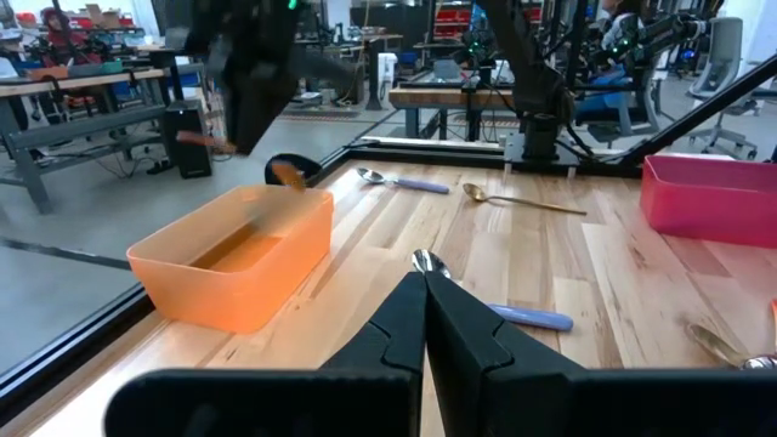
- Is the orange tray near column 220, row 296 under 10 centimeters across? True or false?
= false
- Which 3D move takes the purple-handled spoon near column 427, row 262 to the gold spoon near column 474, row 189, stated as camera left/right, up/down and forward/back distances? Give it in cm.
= 8.8 to the right, then 9.2 up, then 18.7 forward
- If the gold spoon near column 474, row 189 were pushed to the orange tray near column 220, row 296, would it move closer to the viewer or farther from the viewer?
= closer
